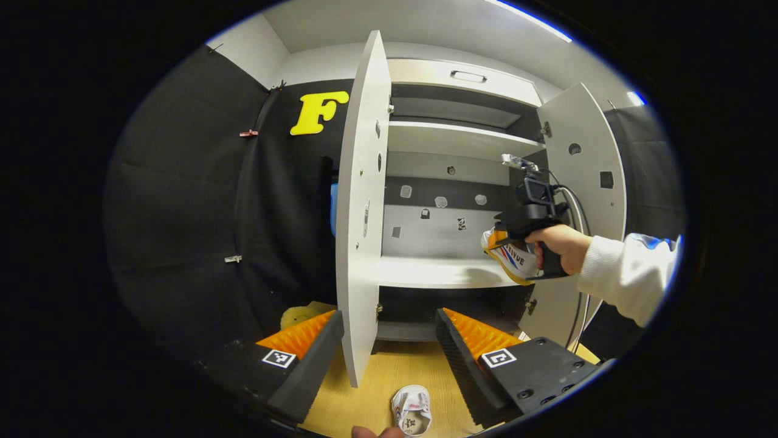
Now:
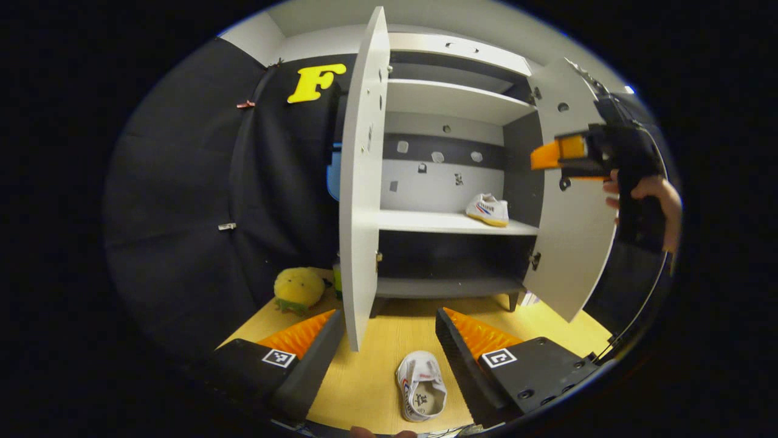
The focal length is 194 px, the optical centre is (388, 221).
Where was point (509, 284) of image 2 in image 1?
[505, 327]
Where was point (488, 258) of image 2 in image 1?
[488, 298]
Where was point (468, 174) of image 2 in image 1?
[471, 219]
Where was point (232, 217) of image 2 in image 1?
[238, 250]
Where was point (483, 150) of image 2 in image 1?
[488, 192]
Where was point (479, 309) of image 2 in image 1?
hidden
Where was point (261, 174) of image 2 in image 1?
[265, 208]
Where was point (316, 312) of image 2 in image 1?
hidden
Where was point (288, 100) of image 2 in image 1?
[291, 131]
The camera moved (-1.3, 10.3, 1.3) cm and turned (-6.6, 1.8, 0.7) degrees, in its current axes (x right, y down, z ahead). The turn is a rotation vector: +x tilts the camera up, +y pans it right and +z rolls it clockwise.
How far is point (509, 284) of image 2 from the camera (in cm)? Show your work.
Same point in image 1: (505, 327)
Lens distortion: too large to triangulate
Estimated depth ~ 48.1 cm
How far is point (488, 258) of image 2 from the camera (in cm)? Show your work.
Same point in image 1: (488, 298)
Lens distortion: too large to triangulate
Estimated depth ~ 69.1 cm
